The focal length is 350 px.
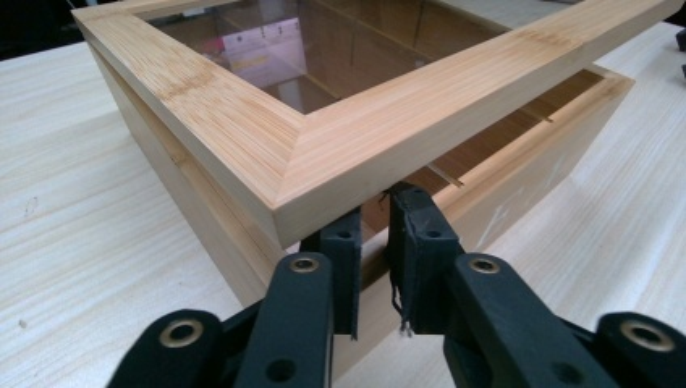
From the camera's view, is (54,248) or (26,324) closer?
(26,324)

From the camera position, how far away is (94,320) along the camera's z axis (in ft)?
0.546

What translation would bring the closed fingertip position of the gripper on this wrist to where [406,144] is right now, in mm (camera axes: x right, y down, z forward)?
(6, -20, -28)

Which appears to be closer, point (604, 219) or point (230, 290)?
point (230, 290)

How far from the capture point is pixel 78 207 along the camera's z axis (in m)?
0.213

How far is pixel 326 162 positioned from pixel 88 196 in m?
0.212

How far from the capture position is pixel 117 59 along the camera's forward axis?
0.138m

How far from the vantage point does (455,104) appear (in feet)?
0.310

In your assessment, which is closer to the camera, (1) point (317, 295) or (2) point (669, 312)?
(1) point (317, 295)

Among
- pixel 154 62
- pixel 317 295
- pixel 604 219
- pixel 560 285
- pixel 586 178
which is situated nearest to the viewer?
pixel 317 295

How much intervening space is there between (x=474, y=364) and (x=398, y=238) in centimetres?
3.4

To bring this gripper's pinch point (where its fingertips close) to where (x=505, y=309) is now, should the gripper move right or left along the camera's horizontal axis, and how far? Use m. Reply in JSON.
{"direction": "right", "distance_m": 0.017}

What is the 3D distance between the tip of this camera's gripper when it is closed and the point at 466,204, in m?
0.038

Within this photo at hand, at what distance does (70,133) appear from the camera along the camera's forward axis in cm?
26.2

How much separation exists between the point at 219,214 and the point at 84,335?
0.350 feet

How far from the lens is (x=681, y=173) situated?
0.260m

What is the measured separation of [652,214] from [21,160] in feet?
1.401

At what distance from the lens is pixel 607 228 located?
220 mm

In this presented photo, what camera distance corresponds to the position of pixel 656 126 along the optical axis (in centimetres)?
30.3

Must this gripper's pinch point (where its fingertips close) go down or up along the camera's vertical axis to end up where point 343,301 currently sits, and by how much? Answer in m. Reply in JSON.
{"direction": "down", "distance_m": 0.017}

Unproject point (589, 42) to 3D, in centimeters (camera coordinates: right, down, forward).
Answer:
(10.0, -6.1, 14.1)

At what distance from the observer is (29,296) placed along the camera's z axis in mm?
173

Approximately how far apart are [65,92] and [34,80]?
1.59 inches

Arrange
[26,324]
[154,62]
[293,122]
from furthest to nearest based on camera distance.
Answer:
[26,324] → [154,62] → [293,122]

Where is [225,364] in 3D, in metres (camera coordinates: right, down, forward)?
(-0.020, 0.029, 0.060)

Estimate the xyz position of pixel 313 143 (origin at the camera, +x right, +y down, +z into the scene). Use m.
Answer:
(-0.007, -0.012, 0.083)

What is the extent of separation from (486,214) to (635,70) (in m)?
0.359
